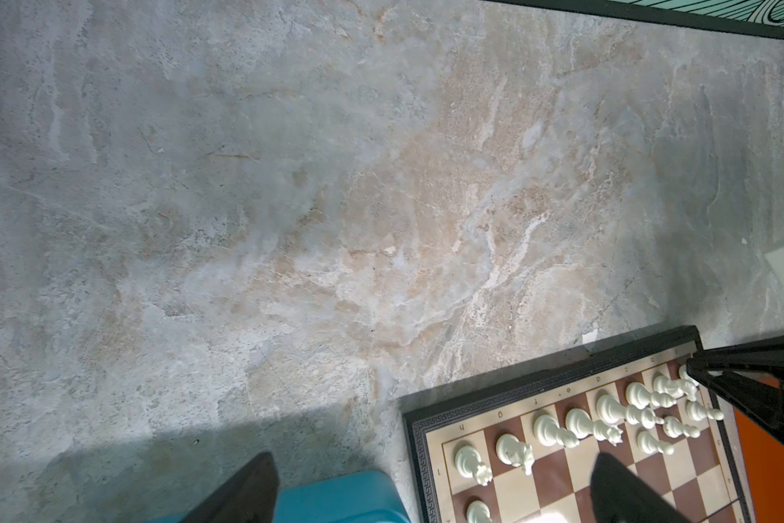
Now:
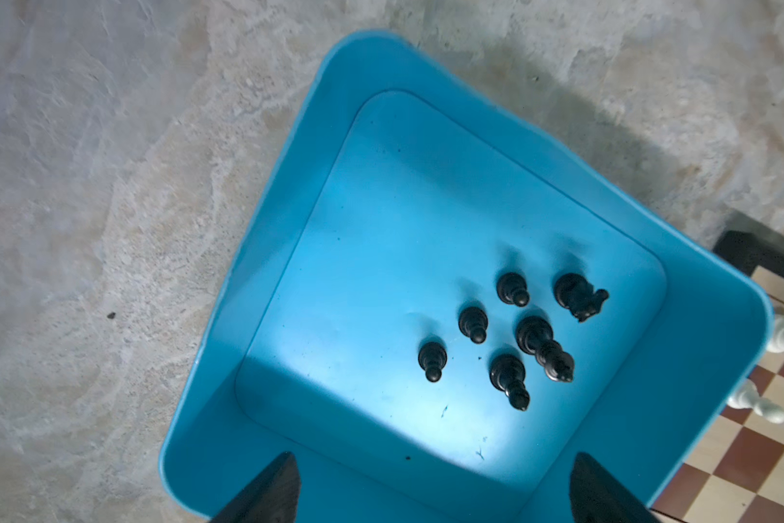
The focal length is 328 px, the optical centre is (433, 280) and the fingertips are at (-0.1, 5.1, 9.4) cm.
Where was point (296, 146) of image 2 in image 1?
out of view
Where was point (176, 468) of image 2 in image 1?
out of view
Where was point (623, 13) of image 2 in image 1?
[234, 360]
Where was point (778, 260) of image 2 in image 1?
[436, 418]
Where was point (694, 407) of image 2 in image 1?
out of view
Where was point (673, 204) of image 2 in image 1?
[357, 428]
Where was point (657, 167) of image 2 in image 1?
[328, 419]
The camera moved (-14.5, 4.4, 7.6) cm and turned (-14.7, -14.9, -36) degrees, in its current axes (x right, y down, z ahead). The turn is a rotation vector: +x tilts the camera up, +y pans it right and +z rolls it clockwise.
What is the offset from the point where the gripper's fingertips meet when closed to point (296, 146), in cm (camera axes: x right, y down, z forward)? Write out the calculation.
Match in image 1: out of view, so can't triangulate
Depth ≈ 10.9 cm
Right of the camera ≈ -4.6 cm
Down from the camera ≈ -4.2 cm
From the fingertips = (right, down, depth) − fingertips = (-4.6, -4.2, 10.9) − (-0.1, 5.1, 9.4) = (-4.5, -9.3, 1.5) cm
Between the fingers? no
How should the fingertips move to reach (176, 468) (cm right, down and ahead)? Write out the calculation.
Match in image 1: out of view, so can't triangulate
Depth ≈ 13.1 cm
Right of the camera ≈ -10.3 cm
Down from the camera ≈ 7.0 cm
From the fingertips = (right, down, depth) − fingertips = (-10.3, 7.0, 13.1) − (-0.1, 5.1, 9.4) = (-10.2, 1.9, 3.7) cm
Between the fingers? no
